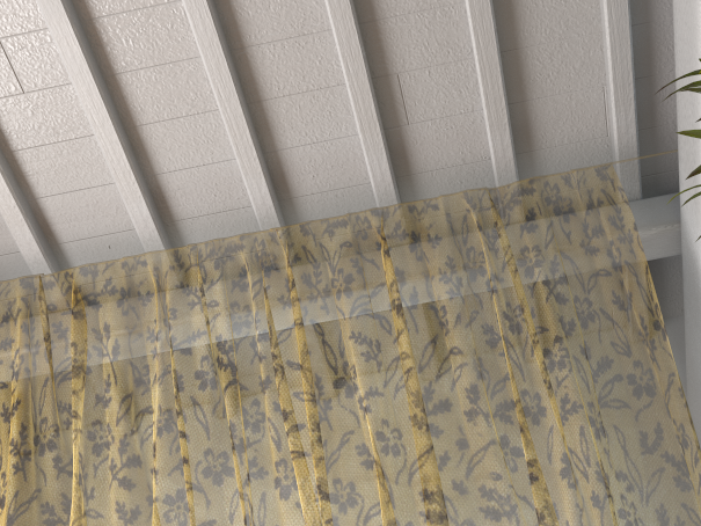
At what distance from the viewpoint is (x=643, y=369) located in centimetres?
1003

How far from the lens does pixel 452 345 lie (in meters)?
10.7

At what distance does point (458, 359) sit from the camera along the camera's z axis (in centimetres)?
1060

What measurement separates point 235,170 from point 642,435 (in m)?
7.35

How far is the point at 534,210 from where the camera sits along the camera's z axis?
35.1 ft

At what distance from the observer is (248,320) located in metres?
11.9

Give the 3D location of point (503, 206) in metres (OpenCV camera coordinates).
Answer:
(1.63, -0.60, 10.85)

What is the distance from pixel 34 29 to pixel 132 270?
31.0 ft

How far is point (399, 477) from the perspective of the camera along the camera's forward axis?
1096 cm

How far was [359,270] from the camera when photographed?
11163 mm

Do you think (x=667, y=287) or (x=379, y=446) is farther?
(x=379, y=446)

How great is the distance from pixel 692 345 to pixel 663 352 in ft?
21.4

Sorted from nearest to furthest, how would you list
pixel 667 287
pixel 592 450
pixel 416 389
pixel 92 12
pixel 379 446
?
pixel 92 12
pixel 667 287
pixel 592 450
pixel 379 446
pixel 416 389

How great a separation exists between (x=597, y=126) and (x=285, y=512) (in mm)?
8267

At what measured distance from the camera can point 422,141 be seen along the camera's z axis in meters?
3.55

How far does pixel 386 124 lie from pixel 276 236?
8.23m

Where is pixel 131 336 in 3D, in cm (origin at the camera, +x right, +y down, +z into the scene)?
(-248, 83, 1186)

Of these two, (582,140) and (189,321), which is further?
(189,321)

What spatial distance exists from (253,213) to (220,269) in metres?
8.46

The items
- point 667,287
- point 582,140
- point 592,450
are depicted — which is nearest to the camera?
point 582,140

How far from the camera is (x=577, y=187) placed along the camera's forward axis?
1033 centimetres

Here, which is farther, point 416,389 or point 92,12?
point 416,389

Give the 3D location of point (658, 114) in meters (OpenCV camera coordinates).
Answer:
(1.07, -0.52, 3.50)
